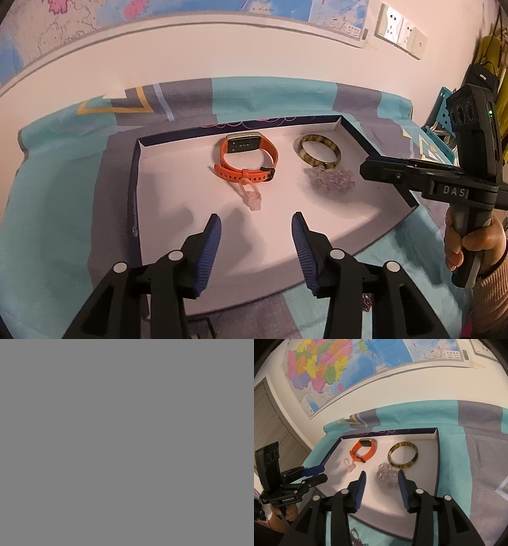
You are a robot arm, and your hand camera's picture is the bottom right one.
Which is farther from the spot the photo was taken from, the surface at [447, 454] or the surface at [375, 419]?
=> the surface at [375, 419]
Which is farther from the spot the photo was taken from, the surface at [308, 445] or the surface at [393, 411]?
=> the surface at [308, 445]
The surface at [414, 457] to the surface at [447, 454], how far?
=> about 2.6 in
